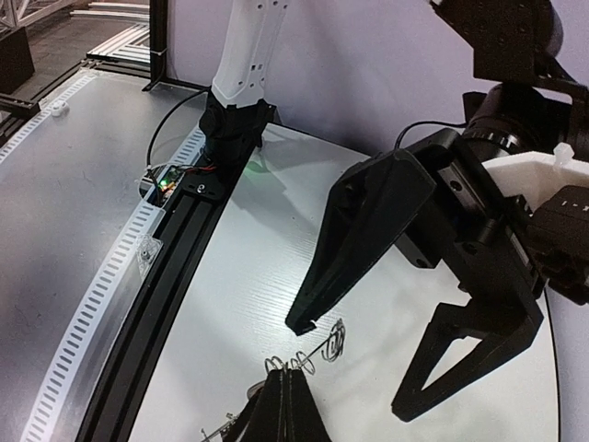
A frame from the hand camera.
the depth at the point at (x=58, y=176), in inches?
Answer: Roughly 17.5 in
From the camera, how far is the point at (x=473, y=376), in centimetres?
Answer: Roughly 11.8 cm
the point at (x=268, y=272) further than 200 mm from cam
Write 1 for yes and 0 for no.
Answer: 1
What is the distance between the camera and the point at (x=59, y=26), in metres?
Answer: Roughly 2.461 m
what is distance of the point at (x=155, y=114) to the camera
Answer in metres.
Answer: Roughly 0.585 m
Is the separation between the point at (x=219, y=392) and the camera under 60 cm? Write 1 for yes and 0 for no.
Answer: 1
